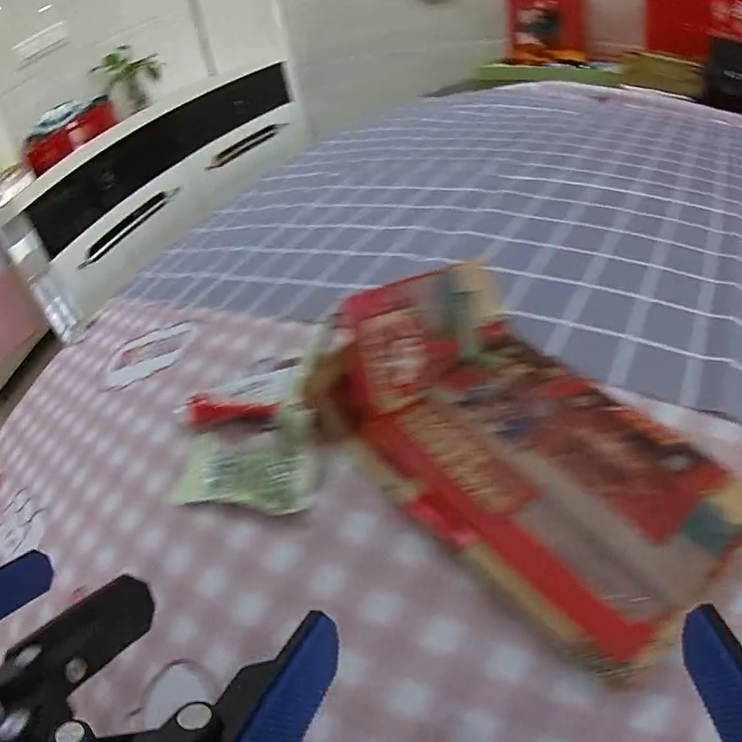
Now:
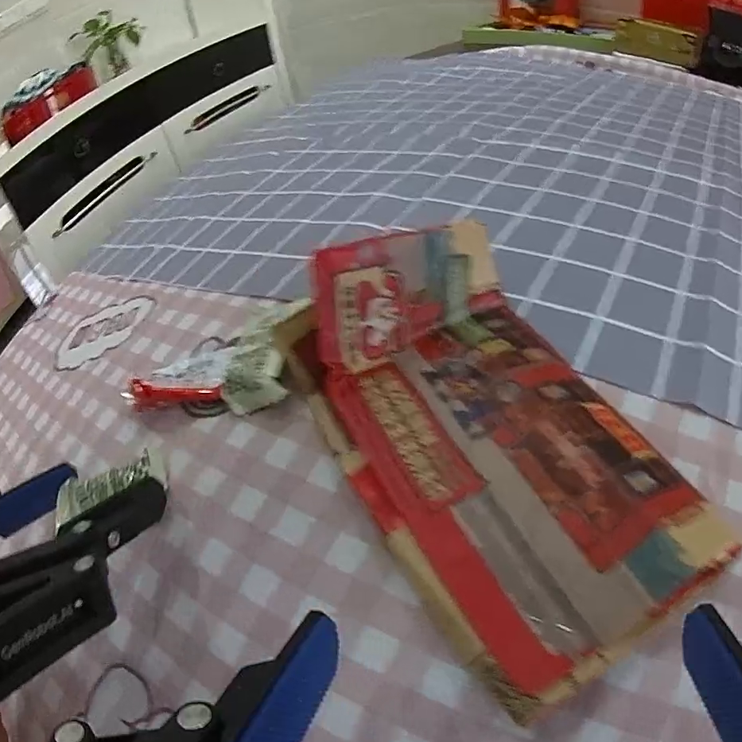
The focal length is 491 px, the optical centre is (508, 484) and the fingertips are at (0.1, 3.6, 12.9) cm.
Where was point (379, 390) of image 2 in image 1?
[419, 423]
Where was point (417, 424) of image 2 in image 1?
[462, 448]
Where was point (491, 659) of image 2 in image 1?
[574, 634]
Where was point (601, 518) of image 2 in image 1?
[648, 500]
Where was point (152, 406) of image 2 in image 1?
[210, 421]
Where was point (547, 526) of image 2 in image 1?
[602, 515]
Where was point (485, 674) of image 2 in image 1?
[550, 648]
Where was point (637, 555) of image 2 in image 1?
[687, 525]
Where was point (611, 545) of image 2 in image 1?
[661, 520]
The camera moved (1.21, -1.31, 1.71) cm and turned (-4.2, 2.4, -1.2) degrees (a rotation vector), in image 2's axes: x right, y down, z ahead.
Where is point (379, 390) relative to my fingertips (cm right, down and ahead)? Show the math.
In image 1: (419, 423)
Lens distortion: too large to triangulate
Estimated depth ≈ 17.7 cm
Right of the camera ≈ -4.8 cm
Down from the camera ≈ -3.5 cm
Offset = (right, down, depth) - fingertips = (-4.8, -3.5, 17.7) - (0.1, 3.6, 12.9) = (-4.9, -7.1, 4.8) cm
Is that point where the fingertips would close? no
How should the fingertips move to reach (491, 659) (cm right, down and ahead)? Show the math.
In image 1: (574, 634)
Lens distortion: small
Corrected for the turn = (574, 634) rotated by (4.2, -2.4, 1.2) degrees = (549, 596)
Shift in y = 596 - 659 = -63 px
Pixels from centre = 596 - 484 = 112 px
Depth = (focal length × move down - pixels from centre × move ahead) / shift = (491 × (-1.31) - 112 × 1.71) / (-63) = (-643.21 - 191.52) / (-63) = -834.73 / (-63) = 13.2 cm
Right of the camera ≈ -0.5 cm
Down from the camera ≈ 5.0 cm
Offset = (right, down, depth) - fingertips = (-0.5, 5.0, 13.2) - (0.1, 3.6, 12.9) = (-0.6, 1.4, 0.3) cm
Is that point where the fingertips would close? maybe
